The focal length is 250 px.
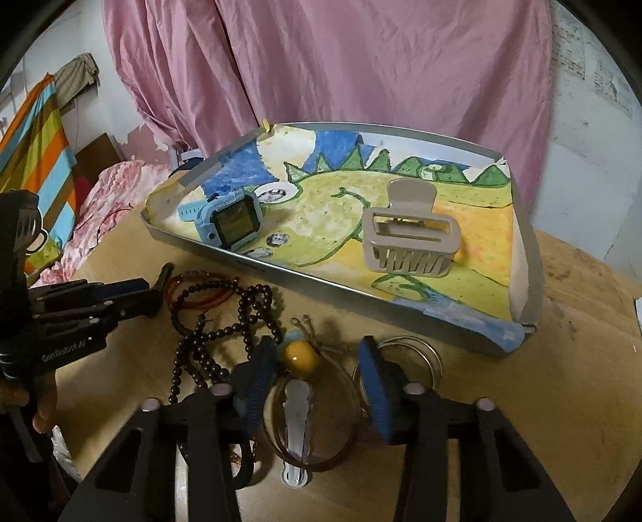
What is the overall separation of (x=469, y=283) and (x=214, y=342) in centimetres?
17.3

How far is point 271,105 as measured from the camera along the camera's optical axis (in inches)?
25.20

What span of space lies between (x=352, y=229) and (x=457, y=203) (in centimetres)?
10.6

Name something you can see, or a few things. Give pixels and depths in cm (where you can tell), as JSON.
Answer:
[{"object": "thin brown hoop", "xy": [345, 454]}, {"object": "blue watch", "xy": [232, 219], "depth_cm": 17.5}, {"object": "white hair clip", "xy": [295, 418], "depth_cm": 10.7}, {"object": "yellow bead charm", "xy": [299, 354], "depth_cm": 11.2}]

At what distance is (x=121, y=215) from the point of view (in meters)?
1.02

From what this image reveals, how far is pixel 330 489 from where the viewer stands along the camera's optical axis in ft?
0.29

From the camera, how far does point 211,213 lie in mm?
162

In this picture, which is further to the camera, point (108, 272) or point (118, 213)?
point (118, 213)

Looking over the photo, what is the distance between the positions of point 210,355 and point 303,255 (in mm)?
95

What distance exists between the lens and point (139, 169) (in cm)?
126.4

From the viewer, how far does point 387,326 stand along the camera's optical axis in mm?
138

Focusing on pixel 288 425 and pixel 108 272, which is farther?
pixel 108 272

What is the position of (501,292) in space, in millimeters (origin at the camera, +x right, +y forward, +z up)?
(123, 132, -9)

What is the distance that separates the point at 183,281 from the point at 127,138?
2331 millimetres

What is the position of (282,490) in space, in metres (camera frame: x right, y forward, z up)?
(-0.017, 0.089, -0.105)

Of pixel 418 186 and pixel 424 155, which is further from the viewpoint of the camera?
pixel 424 155

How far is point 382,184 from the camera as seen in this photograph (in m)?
0.23

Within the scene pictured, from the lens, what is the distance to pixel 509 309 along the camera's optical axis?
121mm
